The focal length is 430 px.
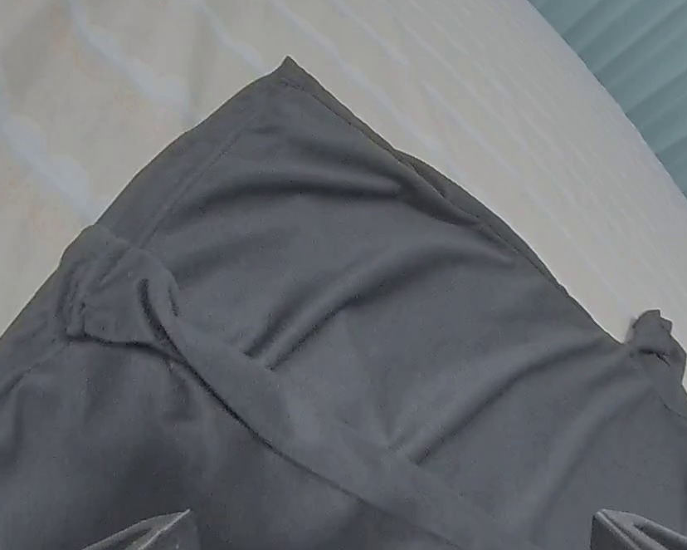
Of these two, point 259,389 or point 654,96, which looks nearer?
point 259,389

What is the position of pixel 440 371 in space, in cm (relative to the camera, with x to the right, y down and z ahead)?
(5.2, 5.2, 22.2)

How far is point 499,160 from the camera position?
1.296 ft

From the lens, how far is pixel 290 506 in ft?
0.469

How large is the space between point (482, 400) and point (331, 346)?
3.87 inches

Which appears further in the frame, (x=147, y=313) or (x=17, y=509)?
(x=147, y=313)

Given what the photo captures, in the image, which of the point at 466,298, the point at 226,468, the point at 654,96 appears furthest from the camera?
the point at 654,96

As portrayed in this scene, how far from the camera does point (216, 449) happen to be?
0.457ft

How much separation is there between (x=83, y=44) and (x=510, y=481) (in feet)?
1.111

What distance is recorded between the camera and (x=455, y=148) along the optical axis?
0.355 meters

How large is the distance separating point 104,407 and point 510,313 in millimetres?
247

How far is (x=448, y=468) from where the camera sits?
0.196 metres

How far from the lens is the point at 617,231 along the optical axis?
0.518m

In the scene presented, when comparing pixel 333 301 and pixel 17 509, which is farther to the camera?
pixel 333 301

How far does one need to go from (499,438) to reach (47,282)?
235 mm

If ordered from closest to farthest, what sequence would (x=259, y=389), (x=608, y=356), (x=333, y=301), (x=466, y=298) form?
(x=259, y=389)
(x=333, y=301)
(x=466, y=298)
(x=608, y=356)

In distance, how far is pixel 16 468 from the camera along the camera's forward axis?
10.4 centimetres

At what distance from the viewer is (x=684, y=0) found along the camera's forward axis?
1.005m

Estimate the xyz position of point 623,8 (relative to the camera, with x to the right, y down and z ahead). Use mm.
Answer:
(894, -904, 1124)

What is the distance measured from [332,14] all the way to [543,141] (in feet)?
0.987

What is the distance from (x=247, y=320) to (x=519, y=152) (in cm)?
37.5

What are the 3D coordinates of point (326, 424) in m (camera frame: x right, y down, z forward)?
(-0.008, 0.060, 0.168)

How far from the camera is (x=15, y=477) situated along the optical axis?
103mm
